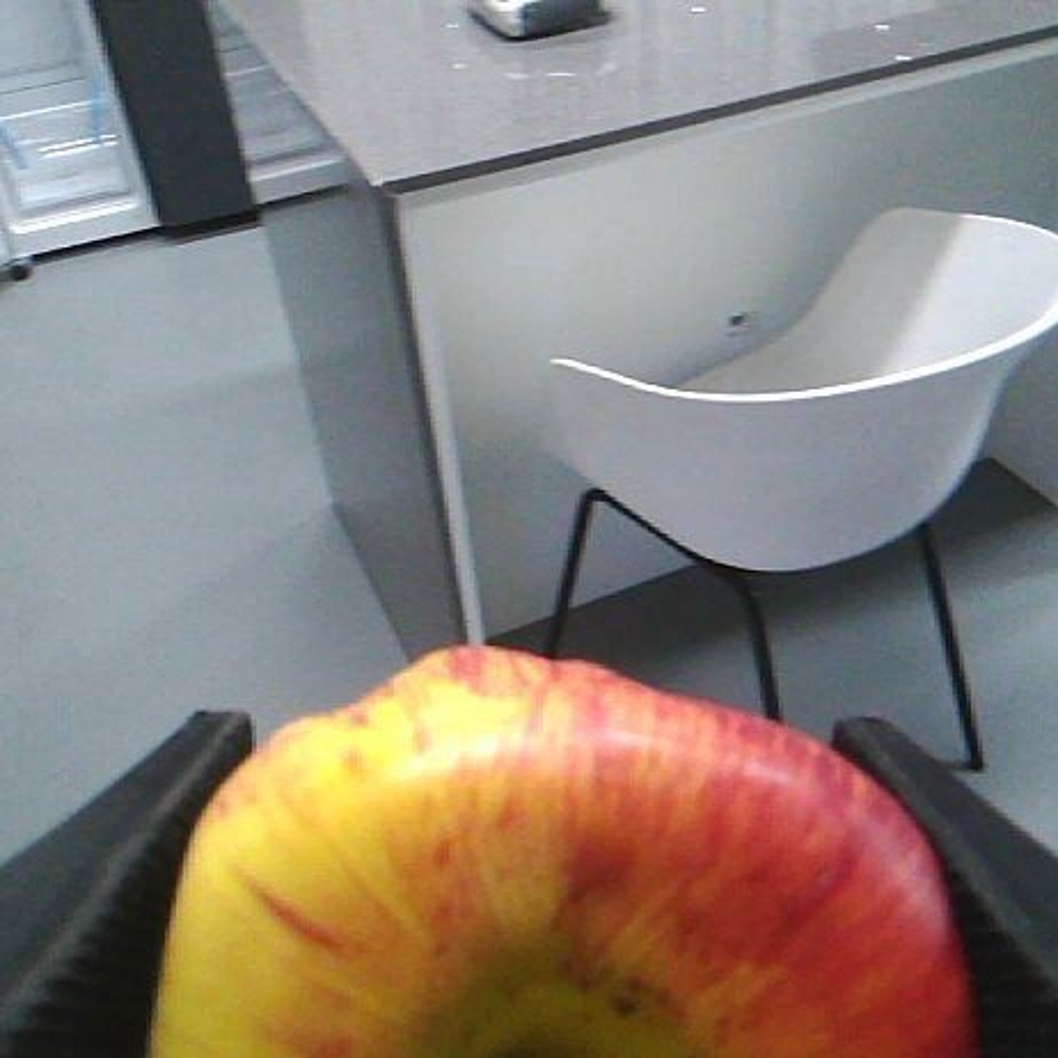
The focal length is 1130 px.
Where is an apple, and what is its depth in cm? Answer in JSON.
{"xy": [511, 875], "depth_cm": 8.9}
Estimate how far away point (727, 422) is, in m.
1.04
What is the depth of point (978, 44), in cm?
116.3
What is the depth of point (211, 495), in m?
2.15
